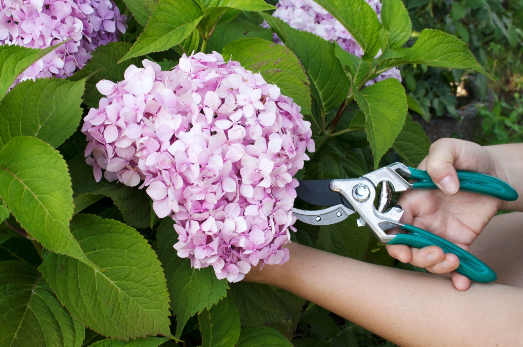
Input: The metal spring on shears at (384, 196) from the green hydrangea leaf at (112, 286), distance in millimetres?
Output: 266
Input: Please report the distance between the lens and the green hydrangea leaf at (112, 286). (in millimetres)
Output: 523
Input: camera to the metal spring on shears at (384, 196) distance pls
(in millimetres)
Output: 624
Input: Work out how far the surface at (202, 185) is from the surface at (188, 111). (in millimetres)
Output: 66
